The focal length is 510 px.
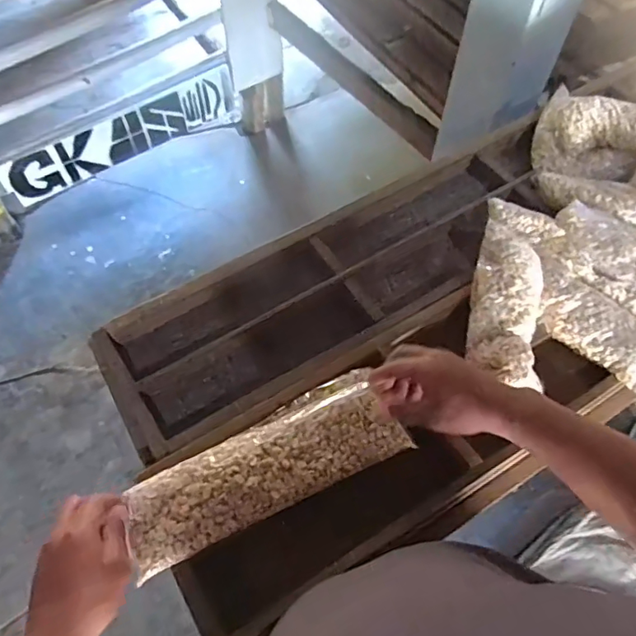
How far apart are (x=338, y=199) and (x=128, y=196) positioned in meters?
0.845

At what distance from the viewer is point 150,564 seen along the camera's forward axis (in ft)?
1.617

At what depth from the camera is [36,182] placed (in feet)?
5.613

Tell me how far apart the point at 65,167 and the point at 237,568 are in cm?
165.3

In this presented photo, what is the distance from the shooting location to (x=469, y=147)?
3.991 feet

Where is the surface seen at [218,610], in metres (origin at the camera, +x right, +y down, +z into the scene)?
(-0.100, 0.293, 0.508)

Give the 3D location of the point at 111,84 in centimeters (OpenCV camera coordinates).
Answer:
(-99.3, -112.4, 244.1)

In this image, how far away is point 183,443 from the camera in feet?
1.918

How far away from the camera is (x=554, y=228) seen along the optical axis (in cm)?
67.3

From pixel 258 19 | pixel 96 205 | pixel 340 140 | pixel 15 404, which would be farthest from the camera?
pixel 340 140

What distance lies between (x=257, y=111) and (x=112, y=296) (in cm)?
103.0

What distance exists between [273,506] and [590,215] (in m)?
0.550

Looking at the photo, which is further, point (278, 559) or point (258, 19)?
point (258, 19)

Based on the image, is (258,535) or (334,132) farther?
(334,132)

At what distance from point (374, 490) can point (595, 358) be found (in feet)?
1.039

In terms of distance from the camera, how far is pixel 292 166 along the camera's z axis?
7.279 feet

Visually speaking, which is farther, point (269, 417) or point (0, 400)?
point (0, 400)

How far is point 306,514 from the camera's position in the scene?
1.850ft

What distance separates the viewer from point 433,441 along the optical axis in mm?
566

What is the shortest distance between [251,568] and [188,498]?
0.104 m

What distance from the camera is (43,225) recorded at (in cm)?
193.8

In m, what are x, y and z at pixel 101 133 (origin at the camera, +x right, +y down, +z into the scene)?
(-0.762, -0.649, 1.786)

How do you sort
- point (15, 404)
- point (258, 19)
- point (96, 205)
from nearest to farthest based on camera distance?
1. point (15, 404)
2. point (258, 19)
3. point (96, 205)
